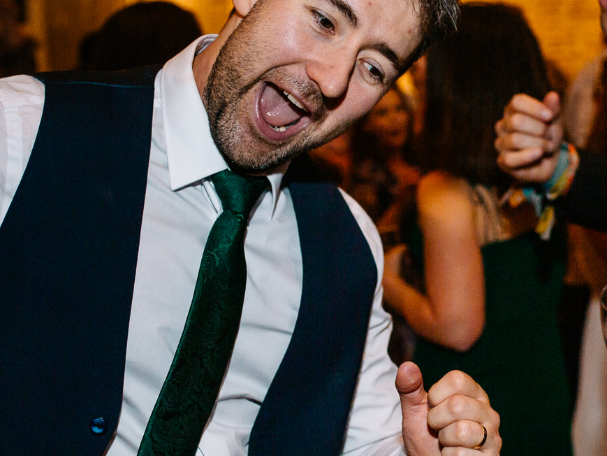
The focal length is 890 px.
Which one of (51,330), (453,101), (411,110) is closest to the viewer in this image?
(51,330)

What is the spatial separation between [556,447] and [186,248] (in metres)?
1.41

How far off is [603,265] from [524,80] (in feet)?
1.99

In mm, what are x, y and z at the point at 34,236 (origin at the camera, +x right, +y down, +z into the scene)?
(-358, 12, 1259)

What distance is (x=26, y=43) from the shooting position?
454 centimetres

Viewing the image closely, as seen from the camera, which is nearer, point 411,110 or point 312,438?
point 312,438

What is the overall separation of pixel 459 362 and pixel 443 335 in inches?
5.2

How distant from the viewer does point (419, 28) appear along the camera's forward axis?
1.42 m

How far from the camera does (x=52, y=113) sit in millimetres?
1300

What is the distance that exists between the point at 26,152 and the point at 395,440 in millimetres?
737

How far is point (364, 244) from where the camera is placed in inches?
59.7

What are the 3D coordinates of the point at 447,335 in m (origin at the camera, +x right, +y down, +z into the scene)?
(0.37, 0.27, 2.24)

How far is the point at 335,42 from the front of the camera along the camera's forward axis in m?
1.37

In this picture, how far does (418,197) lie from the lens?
7.50ft

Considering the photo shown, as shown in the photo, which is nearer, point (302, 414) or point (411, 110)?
point (302, 414)

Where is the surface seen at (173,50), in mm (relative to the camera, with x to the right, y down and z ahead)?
(-325, -450, 2341)

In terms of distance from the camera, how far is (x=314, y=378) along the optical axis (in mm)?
1418

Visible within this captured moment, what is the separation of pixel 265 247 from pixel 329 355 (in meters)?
0.20

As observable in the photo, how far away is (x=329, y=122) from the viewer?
54.8 inches

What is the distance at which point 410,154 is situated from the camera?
401 cm

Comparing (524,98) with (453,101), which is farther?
(453,101)

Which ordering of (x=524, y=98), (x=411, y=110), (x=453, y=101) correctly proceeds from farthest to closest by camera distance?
(x=411, y=110)
(x=453, y=101)
(x=524, y=98)

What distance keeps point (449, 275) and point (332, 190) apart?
0.72 m
